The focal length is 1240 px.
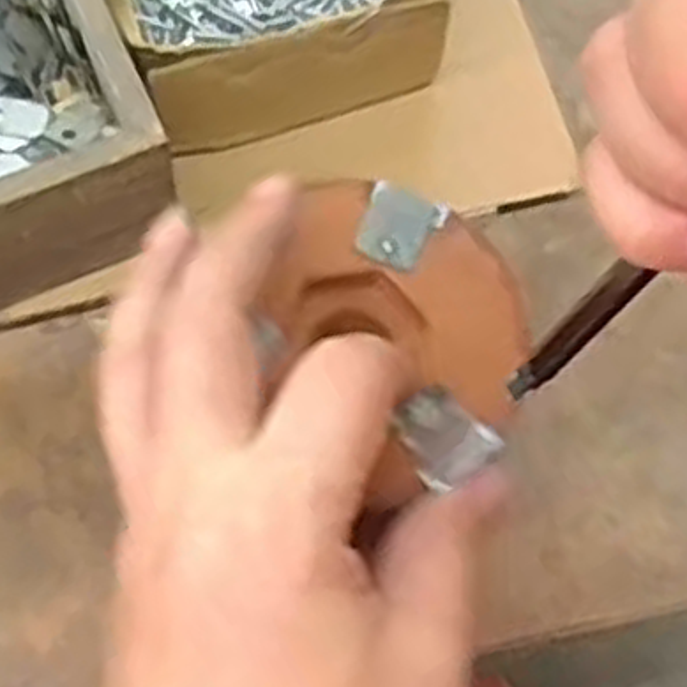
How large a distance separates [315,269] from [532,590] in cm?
13.2

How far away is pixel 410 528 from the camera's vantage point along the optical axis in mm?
267

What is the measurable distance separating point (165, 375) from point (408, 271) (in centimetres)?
7.0

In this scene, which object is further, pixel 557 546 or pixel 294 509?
pixel 557 546

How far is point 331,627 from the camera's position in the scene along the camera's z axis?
0.749 feet

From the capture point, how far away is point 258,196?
27.1 centimetres

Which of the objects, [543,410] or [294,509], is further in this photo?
[543,410]

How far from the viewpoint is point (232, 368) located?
0.813ft

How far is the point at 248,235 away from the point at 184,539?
69mm

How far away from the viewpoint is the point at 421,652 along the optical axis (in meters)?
0.24

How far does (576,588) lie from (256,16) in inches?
7.66

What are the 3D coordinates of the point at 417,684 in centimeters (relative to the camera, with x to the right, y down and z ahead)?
(1.4, 6.3, 24.0)

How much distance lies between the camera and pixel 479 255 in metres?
0.29

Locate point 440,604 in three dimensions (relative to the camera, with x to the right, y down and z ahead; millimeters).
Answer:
(19, 51, 251)

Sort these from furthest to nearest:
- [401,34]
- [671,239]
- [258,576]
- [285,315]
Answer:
[401,34]
[285,315]
[258,576]
[671,239]

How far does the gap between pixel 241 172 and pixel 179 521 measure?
0.868 feet

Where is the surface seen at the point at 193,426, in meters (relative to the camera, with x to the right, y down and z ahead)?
(-0.029, 0.016, 0.242)

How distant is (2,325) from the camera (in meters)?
0.38

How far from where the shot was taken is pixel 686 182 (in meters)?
0.19

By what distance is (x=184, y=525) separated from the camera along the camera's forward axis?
231mm

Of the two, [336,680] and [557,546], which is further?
[557,546]

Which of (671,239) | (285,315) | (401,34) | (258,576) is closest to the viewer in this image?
(671,239)

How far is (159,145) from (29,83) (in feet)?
0.22
